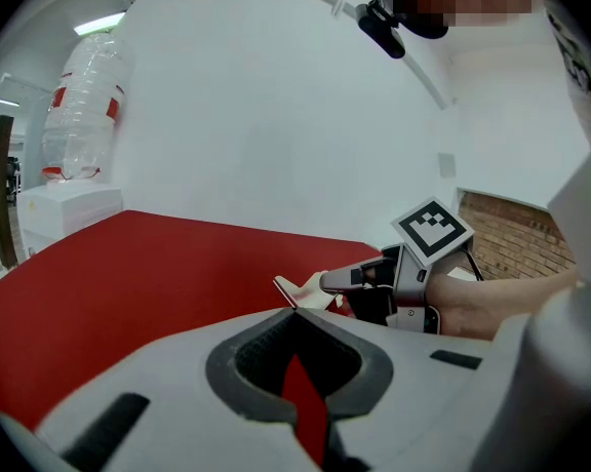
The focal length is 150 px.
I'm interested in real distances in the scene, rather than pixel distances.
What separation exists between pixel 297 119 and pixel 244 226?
19.21 inches

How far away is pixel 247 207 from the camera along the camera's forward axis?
587 mm

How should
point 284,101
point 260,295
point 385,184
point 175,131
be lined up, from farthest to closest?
point 385,184 → point 284,101 → point 175,131 → point 260,295

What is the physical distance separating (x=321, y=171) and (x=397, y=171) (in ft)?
1.873

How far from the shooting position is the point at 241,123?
47.6 centimetres

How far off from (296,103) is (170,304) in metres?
0.746

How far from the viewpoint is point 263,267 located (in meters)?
0.345

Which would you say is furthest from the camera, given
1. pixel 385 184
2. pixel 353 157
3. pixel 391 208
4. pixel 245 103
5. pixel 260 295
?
pixel 391 208

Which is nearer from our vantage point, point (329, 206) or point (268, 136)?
point (268, 136)

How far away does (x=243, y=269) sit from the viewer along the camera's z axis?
314 mm

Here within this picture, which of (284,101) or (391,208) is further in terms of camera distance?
(391,208)

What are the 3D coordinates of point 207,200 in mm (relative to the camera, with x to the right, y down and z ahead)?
(-326, -131, 522)

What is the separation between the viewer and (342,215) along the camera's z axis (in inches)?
30.36

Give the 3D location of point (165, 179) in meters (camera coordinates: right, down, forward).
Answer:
(-0.465, -0.204, 0.439)

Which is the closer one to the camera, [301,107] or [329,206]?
[301,107]

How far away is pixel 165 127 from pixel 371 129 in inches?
36.75

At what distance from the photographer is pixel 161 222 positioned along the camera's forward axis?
416mm

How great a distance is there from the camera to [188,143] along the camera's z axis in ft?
1.413

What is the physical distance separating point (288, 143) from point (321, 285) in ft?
1.861

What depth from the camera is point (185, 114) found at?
39.0cm

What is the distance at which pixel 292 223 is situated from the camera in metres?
0.681

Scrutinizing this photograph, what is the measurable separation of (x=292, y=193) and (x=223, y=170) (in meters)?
0.290

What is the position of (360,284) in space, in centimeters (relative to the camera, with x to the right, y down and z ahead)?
(7.7, 5.7, 17.1)
